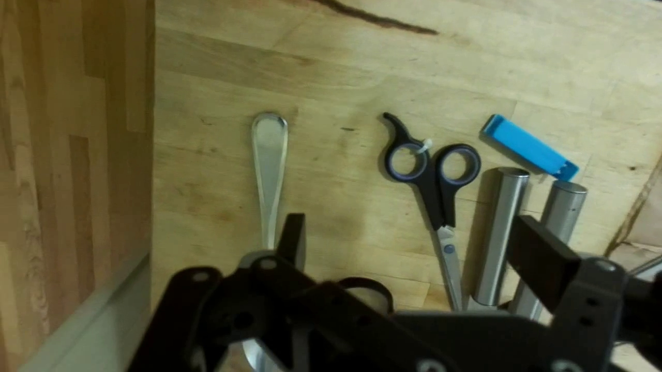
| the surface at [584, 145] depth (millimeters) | 244 |
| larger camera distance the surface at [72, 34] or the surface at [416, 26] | surface at [72, 34] |
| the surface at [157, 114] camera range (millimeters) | 239 |
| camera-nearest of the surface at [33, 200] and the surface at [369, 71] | surface at [369, 71] |
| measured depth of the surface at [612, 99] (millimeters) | 234 |
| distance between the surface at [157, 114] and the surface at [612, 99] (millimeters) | 282 |
